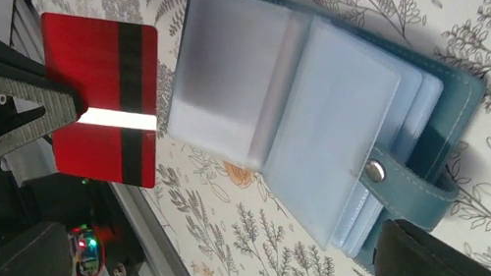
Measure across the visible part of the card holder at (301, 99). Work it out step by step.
Real size ≈ 14.6 cm
Edges: (177, 63), (455, 186)
Size in pixels = √((455 - 177)² + (186 - 63)²) = 304 px
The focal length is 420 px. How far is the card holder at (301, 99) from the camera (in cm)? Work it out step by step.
Distance = focal length × real size / size in pixels = 420 × 14.6 / 304 = 20.2 cm
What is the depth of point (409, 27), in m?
0.177
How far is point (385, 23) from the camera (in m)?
0.185
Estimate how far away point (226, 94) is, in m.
0.231
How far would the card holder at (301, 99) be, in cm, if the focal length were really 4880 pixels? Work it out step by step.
Distance = focal length × real size / size in pixels = 4880 × 14.6 / 304 = 234.4 cm
